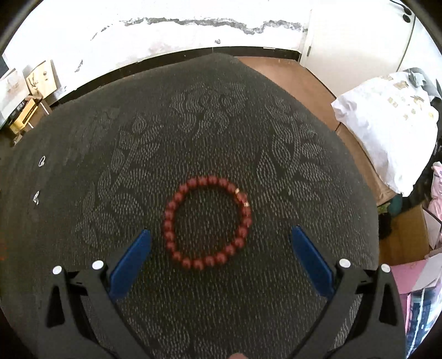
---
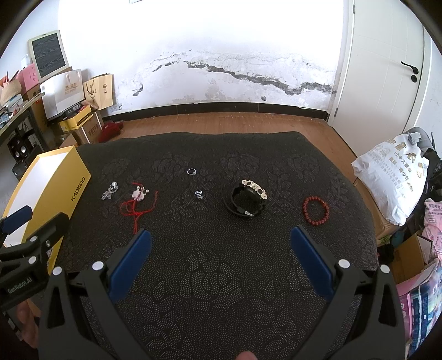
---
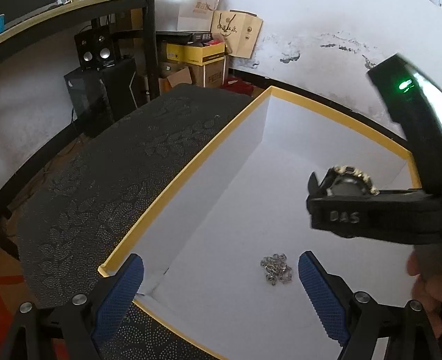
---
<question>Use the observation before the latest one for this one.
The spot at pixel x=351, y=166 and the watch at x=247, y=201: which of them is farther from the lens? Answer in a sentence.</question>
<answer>The spot at pixel x=351, y=166 is further.</answer>
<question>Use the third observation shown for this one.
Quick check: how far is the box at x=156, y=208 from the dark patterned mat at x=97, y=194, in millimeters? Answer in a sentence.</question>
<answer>I get 184 mm.</answer>
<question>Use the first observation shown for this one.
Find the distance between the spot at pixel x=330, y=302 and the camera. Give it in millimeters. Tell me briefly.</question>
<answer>41 mm.</answer>
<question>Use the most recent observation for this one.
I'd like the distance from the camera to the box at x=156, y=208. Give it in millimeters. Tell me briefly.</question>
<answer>141 mm or so.</answer>
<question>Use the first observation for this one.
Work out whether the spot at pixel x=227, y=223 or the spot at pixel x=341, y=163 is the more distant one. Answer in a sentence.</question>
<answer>The spot at pixel x=341, y=163, it's more distant.</answer>
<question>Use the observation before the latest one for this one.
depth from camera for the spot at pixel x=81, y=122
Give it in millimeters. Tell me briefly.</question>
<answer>Roughly 981 mm.</answer>
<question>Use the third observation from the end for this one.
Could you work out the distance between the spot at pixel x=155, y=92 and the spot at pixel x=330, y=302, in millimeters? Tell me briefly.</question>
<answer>Just about 253 mm.</answer>
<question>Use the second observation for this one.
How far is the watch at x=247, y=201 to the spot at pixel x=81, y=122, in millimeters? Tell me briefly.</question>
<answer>1489 mm or so.</answer>
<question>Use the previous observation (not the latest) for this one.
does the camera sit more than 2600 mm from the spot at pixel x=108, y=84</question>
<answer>No.</answer>
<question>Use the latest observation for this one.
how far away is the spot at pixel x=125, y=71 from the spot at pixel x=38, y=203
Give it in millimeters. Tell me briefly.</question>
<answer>Close to 770 mm.</answer>
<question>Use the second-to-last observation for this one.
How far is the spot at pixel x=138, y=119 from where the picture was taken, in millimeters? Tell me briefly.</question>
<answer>Around 1513 mm.</answer>
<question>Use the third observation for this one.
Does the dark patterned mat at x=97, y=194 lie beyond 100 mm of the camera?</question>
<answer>Yes.</answer>
